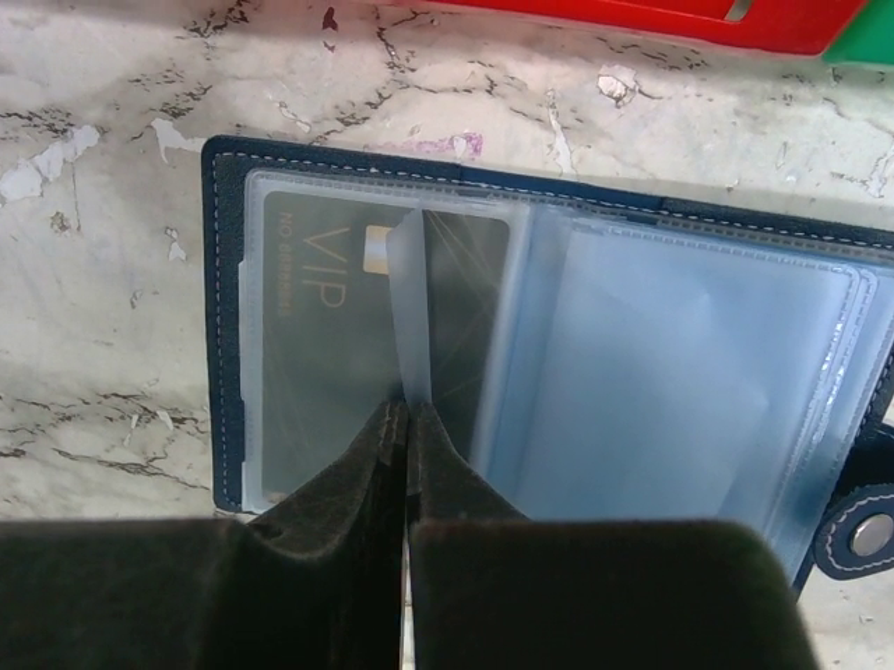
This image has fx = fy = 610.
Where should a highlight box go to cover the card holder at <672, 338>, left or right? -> Right.
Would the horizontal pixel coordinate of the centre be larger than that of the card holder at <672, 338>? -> No.
